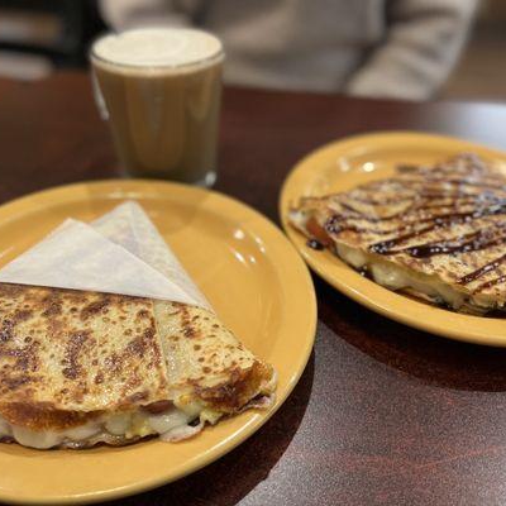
Compare the depth of the clear drinking glass and the spot at pixel (101,377); which is closer to the camera? From the camera's viewpoint, the closer of the clear drinking glass and the spot at pixel (101,377) is the spot at pixel (101,377).
Could you tell me how far apart the milk foam layer at (157,47) and the spot at pixel (101,377) really are? The segment joining the milk foam layer at (157,47) and the spot at pixel (101,377) has a length of 268 mm.
For this image, is the white parchment paper triangle less than 240 mm away from the camera? Write 1 for yes and 0 for no. 0
Find the real distance, not the image one, between the clear drinking glass at (161,100) and the golden browned crepe at (449,238). Measured point to point, the clear drinking glass at (161,100) and the golden browned crepe at (449,238) are 217 mm apart.
Compare the depth of the spot at pixel (438,400) and the golden browned crepe at (449,238). Which is farther? Measured from the camera, the farther of the spot at pixel (438,400) and the golden browned crepe at (449,238) is the golden browned crepe at (449,238).
depth check: the milk foam layer beyond the spot at pixel (424,117)? Write 1 for yes and 0 for no. 0
